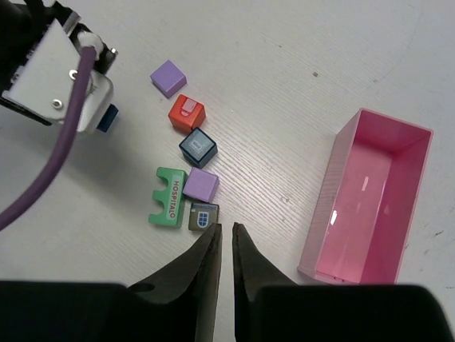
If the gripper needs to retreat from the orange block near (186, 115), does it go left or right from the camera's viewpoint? right
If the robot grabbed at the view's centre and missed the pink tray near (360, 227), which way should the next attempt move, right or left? right
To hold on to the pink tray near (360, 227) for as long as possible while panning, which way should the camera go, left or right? right
